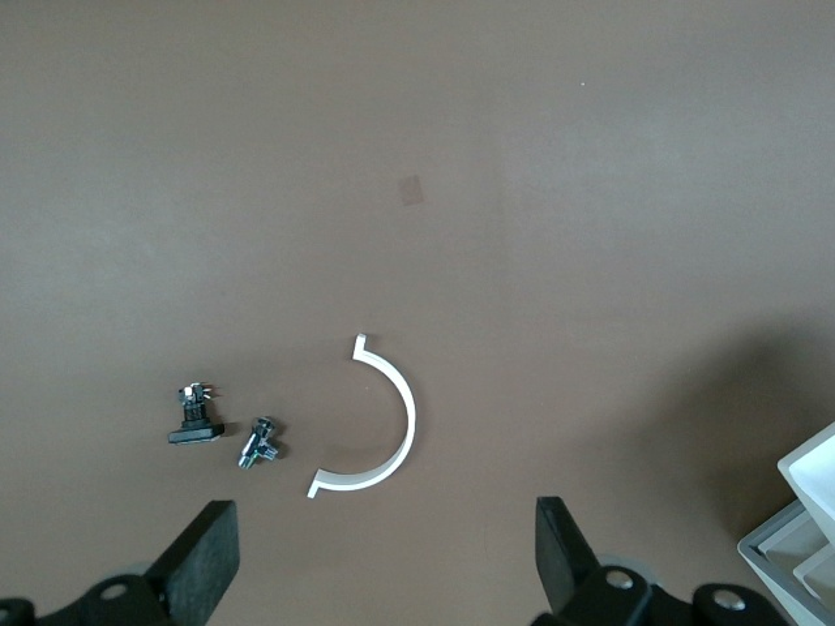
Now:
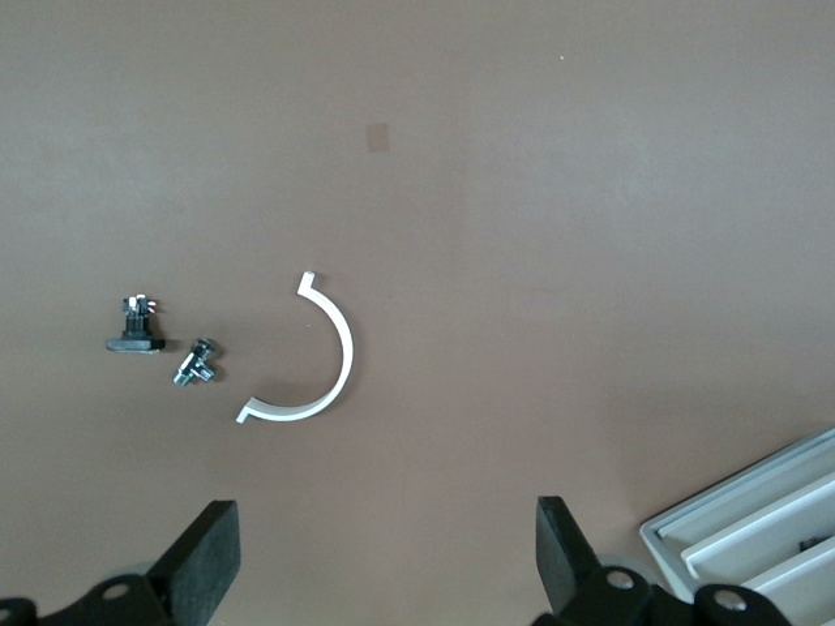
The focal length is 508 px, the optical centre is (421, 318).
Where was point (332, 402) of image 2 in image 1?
[401, 463]
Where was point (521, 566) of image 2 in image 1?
hidden
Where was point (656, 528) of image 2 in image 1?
[755, 544]
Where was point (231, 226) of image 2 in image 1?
[276, 300]
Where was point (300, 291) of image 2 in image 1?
[355, 355]
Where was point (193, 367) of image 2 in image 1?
[256, 447]
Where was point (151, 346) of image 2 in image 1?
[213, 433]
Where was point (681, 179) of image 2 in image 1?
[722, 184]
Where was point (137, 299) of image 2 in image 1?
[192, 387]
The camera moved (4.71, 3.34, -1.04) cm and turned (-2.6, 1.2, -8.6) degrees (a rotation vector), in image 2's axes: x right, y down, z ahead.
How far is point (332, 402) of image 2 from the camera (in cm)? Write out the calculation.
Match in image 1: (401, 463)
Lens distortion: small
With the camera's turn undone = (401, 463) rotated by (2.6, -1.2, 8.6) degrees = (371, 433)
Disparity in x = 371 − 332 = 39 px
Pixels from centre = 371 − 421 = -50 px
Depth = (focal length × move right − pixels from centre × move ahead) ÷ disparity = (508 × 4.71 − (-50) × (-1.04)) ÷ 39 = (2392.68 − 52) ÷ 39 = 2340.68 ÷ 39 = 60.0 cm
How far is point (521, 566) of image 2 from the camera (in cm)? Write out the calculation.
Match in image 1: hidden, so can't triangulate
Depth by eye ≈ 63.7 cm
